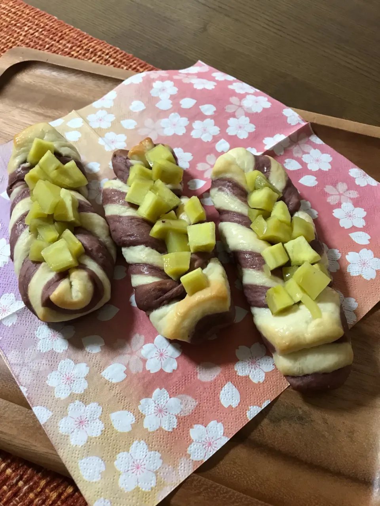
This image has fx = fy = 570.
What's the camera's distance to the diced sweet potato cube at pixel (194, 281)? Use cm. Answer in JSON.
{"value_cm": 35.1}

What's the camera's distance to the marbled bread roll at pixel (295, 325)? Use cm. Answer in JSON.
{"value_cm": 34.0}

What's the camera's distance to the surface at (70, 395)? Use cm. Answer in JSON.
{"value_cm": 35.2}

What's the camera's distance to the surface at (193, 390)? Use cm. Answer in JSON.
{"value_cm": 35.5}

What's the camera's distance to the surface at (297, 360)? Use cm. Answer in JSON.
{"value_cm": 34.4}

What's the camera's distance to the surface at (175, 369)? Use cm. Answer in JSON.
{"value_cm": 36.2}

